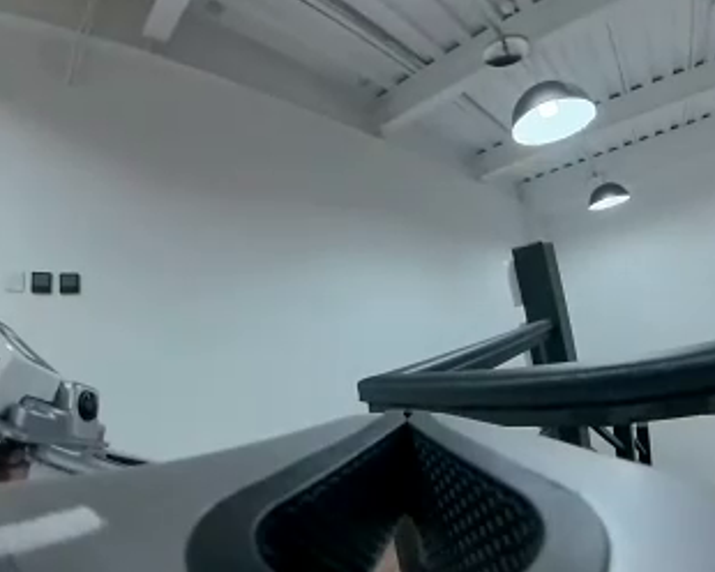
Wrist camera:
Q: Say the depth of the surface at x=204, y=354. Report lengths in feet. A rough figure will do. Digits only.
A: 6
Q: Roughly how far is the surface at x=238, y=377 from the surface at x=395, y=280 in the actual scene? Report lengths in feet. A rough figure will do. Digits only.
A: 5
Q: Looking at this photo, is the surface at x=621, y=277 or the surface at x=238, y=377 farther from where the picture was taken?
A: surface at x=621, y=277
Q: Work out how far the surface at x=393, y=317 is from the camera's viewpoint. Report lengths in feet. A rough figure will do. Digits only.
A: 9
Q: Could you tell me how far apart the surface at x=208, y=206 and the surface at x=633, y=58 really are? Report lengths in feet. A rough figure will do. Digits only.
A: 12
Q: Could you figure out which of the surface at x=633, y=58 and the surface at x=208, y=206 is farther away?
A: surface at x=633, y=58
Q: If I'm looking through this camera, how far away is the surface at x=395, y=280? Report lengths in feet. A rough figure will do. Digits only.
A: 9
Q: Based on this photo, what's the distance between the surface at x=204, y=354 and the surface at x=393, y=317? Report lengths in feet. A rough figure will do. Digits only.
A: 5
